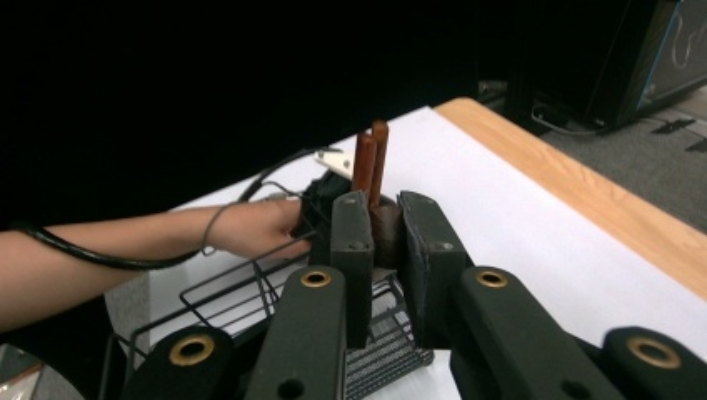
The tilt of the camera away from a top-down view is 48 deg.
